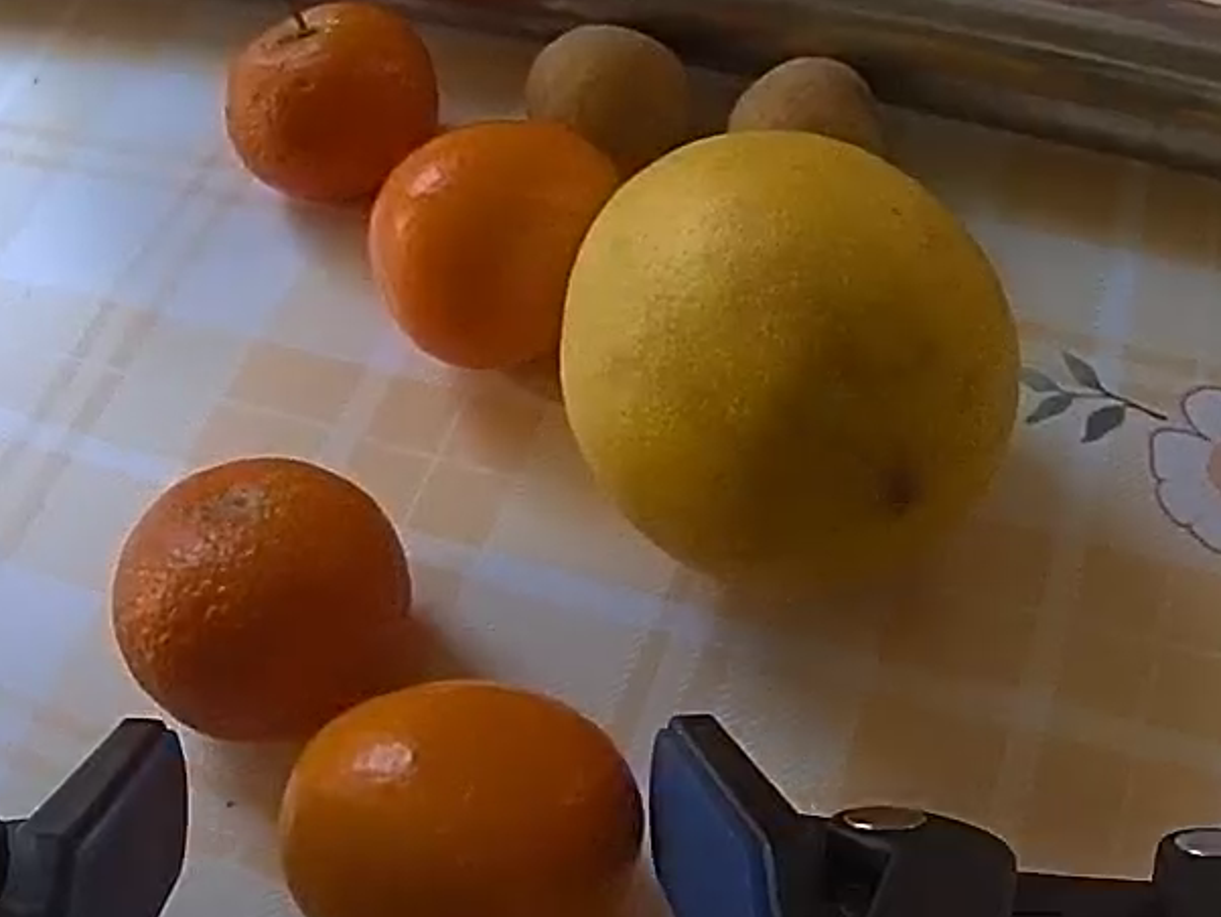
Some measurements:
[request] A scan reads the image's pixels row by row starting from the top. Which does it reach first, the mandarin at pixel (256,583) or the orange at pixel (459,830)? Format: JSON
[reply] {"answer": "the mandarin"}
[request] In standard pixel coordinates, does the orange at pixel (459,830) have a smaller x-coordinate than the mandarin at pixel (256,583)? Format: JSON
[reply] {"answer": "no"}
